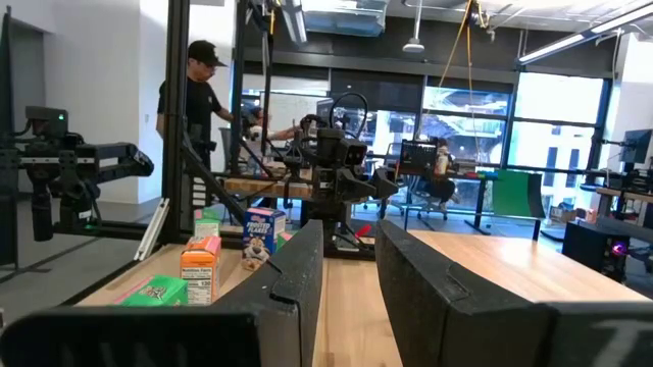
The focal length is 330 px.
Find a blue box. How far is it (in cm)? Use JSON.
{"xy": [263, 227], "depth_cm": 64.4}
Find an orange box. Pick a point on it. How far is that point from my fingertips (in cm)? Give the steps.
Where the fingertips would meet: pixel (357, 238), depth ≈ 10.9 cm
Orange box: pixel (200, 255), depth ≈ 41.3 cm
Forward = object depth − fingertip depth = 41.3 − 10.9 = 30.4 cm
Right of the fingertips ≈ -16.6 cm
Down from the fingertips ≈ 7.3 cm
Straight-line distance = √(forward² + right² + down²) = √(30.4² + (-16.6)² + 7.3²) = 35.4 cm
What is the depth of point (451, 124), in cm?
462.0
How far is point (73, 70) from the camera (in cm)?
355.0
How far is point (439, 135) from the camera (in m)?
4.648
